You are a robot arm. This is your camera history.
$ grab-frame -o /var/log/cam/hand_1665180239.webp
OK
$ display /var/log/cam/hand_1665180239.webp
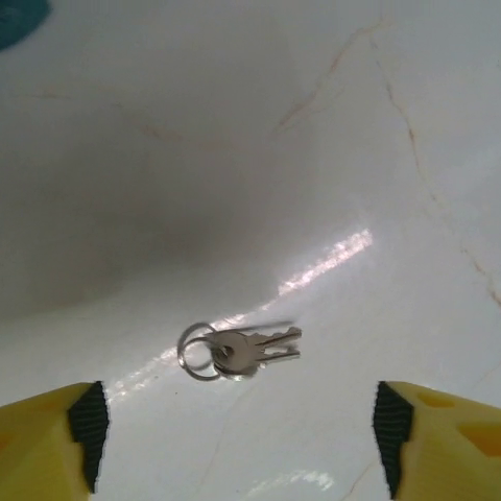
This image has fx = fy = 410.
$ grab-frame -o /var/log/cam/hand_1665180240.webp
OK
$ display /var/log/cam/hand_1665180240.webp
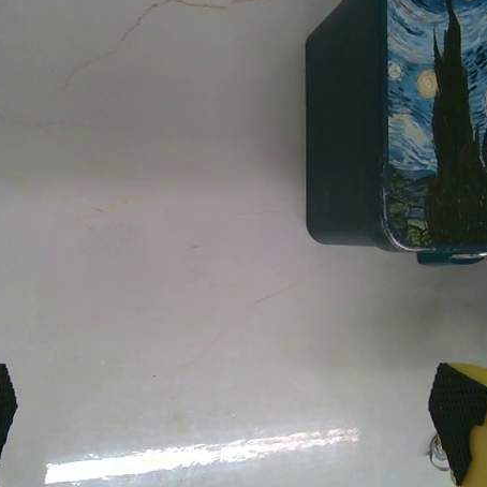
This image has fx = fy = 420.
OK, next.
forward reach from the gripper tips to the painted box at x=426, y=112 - 10.5 cm.
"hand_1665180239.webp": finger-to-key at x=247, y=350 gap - 4.1 cm.
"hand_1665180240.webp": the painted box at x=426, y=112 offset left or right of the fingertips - 8.5 cm to the right.
